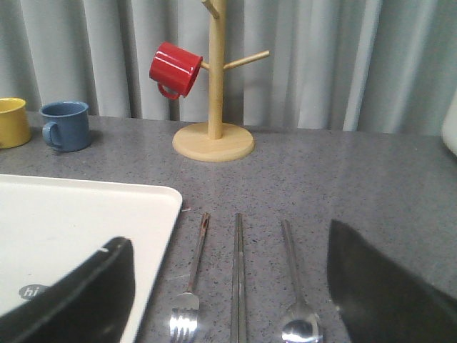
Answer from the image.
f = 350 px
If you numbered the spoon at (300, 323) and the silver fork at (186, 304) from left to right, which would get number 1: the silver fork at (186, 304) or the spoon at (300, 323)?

the silver fork

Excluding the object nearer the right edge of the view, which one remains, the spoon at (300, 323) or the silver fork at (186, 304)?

the silver fork

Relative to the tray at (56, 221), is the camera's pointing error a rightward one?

yes

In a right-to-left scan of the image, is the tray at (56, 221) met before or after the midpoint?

after

